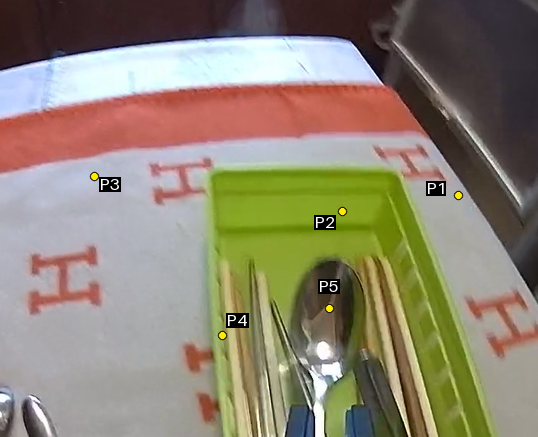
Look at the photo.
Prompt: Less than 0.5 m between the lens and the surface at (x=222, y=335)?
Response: yes

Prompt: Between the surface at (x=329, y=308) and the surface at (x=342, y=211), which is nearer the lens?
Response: surface at (x=329, y=308)

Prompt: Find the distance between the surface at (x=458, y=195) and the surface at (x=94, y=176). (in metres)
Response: 0.27

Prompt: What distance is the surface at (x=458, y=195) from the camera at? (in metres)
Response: 0.34

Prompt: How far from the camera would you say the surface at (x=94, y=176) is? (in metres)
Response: 0.32

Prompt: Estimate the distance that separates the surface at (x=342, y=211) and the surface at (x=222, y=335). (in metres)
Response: 0.13

